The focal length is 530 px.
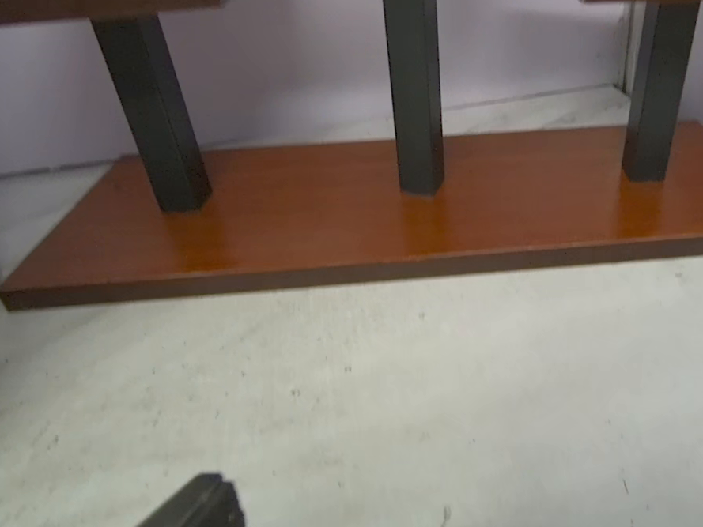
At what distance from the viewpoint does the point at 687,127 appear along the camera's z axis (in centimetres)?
37.8

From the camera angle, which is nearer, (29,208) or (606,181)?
(606,181)

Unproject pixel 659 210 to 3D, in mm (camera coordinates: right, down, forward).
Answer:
(197, -31, 308)

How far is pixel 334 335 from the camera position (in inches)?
11.81

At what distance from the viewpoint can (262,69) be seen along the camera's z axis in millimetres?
457

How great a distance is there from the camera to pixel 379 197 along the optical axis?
37.0 cm

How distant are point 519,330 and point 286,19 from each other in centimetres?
30.4

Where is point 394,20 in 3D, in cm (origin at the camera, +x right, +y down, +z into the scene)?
(2.5, -12.9, 29.3)

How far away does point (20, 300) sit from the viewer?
355 mm

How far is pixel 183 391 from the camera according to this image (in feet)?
0.954

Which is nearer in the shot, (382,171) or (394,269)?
(394,269)

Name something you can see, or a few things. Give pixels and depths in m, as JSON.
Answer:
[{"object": "wooden stand", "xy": [406, 230], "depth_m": 0.336}]

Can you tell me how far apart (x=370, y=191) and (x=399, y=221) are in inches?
1.66

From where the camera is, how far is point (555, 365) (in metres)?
0.256

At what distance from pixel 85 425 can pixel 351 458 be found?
125 millimetres

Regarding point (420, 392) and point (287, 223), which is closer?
point (420, 392)

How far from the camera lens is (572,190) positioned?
34.2 centimetres

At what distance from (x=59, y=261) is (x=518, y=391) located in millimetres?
276
